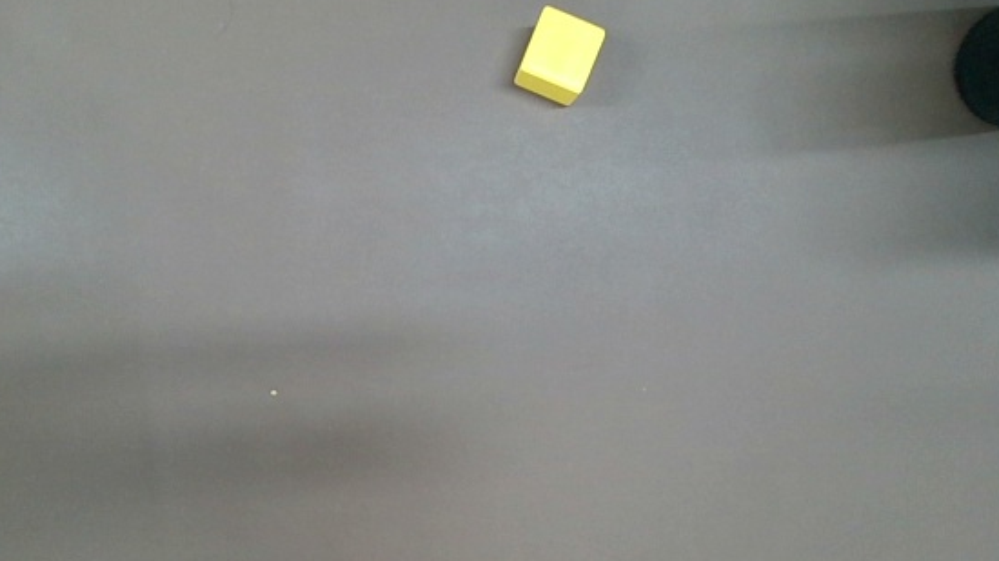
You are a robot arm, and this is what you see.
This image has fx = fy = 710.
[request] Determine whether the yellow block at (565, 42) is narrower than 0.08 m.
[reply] yes
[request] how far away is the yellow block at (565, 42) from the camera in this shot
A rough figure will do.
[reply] 52 cm
